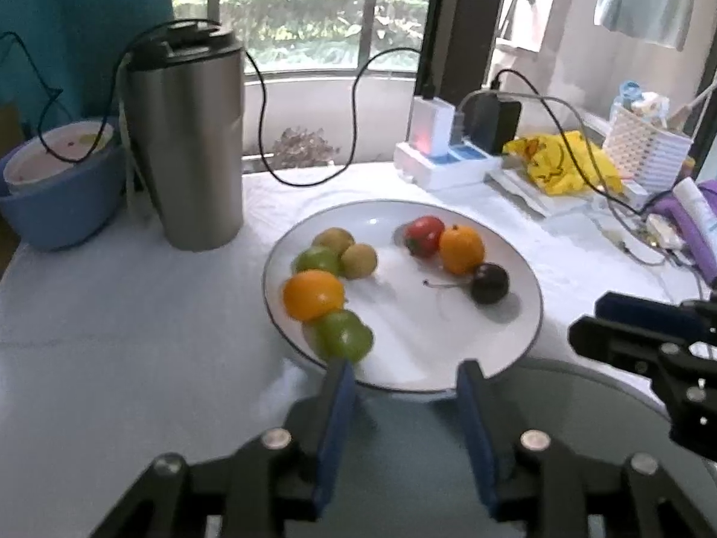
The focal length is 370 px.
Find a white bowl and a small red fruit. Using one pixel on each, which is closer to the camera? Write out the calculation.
White bowl: pixel (426, 328), depth ≈ 23.1 cm
Small red fruit: pixel (422, 236), depth ≈ 26.9 cm
Comparison: 23.1 < 26.9
Answer: white bowl
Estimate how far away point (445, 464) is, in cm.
17.0
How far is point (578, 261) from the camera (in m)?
0.317
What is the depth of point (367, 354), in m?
0.210
